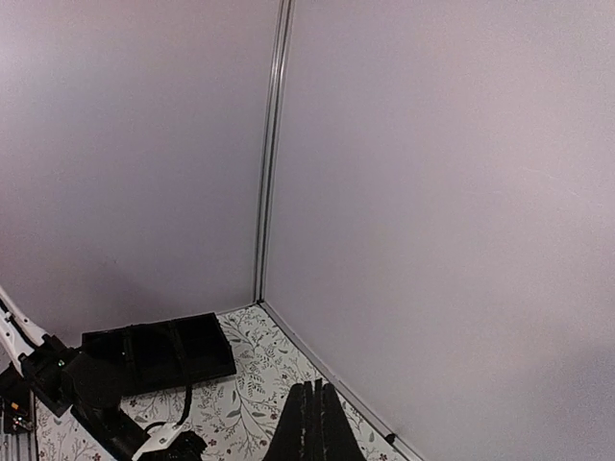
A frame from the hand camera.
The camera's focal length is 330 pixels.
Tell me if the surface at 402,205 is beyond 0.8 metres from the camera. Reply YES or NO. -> NO
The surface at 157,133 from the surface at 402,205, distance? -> 0.579 metres
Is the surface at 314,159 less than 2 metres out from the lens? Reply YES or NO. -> YES
